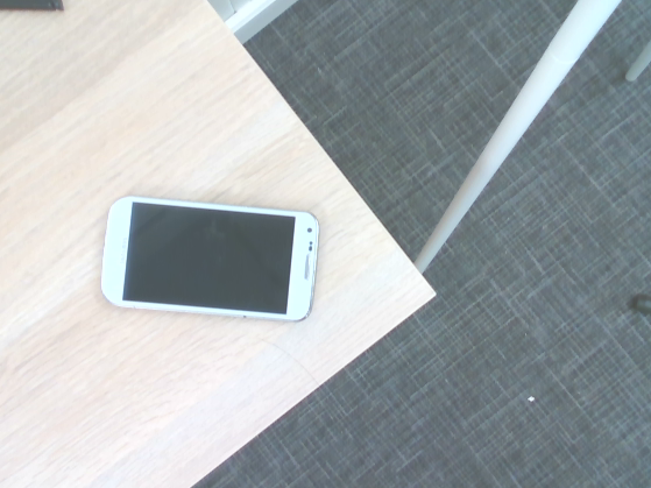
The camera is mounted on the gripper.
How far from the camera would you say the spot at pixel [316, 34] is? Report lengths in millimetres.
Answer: 1206 mm
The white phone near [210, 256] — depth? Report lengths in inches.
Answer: 17.2 in
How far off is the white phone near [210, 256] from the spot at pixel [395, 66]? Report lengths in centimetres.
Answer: 83.9 cm
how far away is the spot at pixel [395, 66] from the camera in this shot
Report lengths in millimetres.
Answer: 1195 mm
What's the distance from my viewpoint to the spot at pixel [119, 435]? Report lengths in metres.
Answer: 0.444 m
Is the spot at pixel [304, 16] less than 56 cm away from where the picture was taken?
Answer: nope
